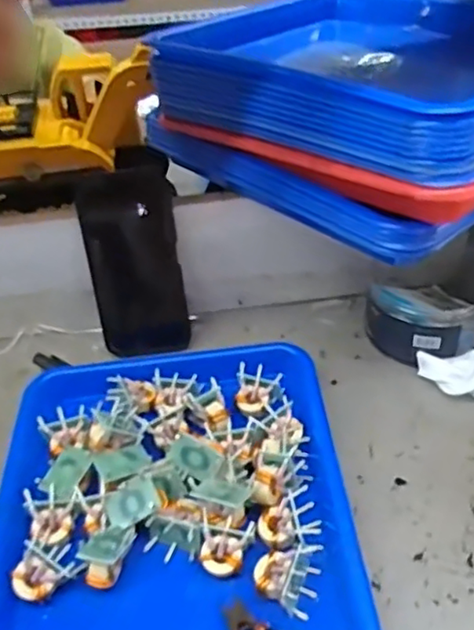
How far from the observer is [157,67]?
0.565 meters

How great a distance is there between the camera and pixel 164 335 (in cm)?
60.6

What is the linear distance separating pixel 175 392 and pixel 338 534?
0.191 metres

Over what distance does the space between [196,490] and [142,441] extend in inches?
2.91

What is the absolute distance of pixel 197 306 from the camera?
621mm

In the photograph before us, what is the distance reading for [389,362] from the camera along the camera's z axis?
1.865 feet

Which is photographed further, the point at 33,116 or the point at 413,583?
the point at 33,116

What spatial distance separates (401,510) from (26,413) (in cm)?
31.4

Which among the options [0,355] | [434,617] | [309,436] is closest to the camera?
[434,617]

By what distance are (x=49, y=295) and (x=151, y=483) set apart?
0.288 meters

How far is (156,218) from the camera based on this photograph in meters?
0.569

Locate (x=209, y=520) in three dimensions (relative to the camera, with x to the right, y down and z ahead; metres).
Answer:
(-0.018, 0.146, 0.427)

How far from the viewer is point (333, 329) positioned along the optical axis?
613 mm

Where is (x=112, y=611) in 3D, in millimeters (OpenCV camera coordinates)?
(-85, 206, 418)

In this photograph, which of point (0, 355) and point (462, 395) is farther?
point (0, 355)

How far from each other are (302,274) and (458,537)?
30.3 cm

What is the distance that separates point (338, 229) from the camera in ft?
1.574

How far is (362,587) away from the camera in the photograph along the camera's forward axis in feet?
1.253

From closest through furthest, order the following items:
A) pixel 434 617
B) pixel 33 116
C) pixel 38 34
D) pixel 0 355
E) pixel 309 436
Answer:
1. pixel 434 617
2. pixel 309 436
3. pixel 0 355
4. pixel 33 116
5. pixel 38 34

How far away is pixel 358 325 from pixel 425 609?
287mm

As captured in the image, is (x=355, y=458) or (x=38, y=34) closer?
(x=355, y=458)

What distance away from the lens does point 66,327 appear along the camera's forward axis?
67.1 cm

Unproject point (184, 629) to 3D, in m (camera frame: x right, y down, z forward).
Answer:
(-0.034, 0.211, 0.399)
